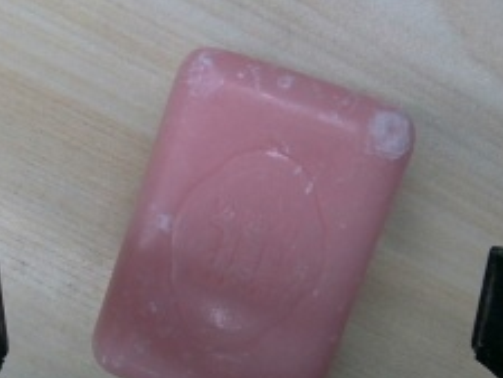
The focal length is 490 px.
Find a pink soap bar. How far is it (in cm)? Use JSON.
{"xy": [280, 157], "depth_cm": 10.0}
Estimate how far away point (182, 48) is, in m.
0.128
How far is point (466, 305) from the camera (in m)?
0.128
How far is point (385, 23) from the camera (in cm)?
12.3
